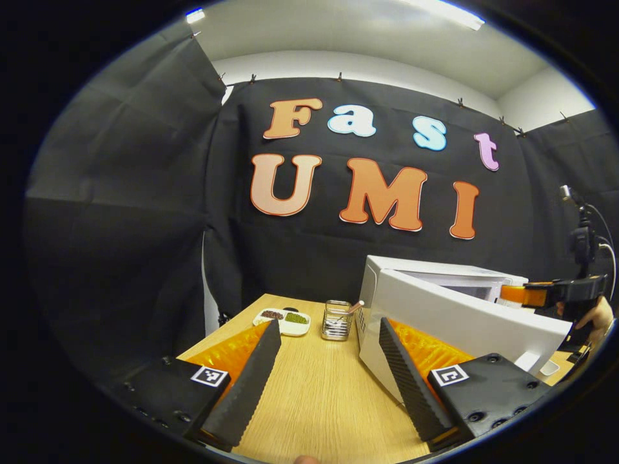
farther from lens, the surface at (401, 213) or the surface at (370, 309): The surface at (401, 213)
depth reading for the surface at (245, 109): 873mm
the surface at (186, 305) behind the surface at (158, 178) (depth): 163mm
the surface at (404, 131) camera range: 820mm
